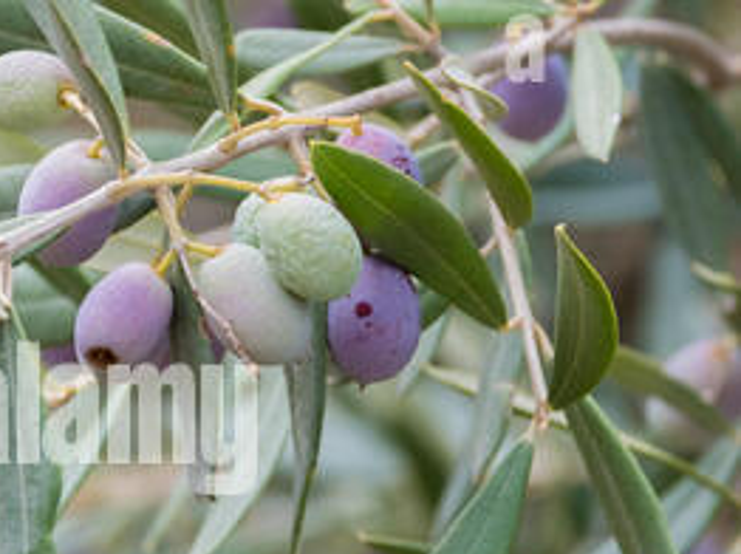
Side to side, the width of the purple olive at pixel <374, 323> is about 1.4 centimetres.
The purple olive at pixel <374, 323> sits 36.1 centimetres from the camera.
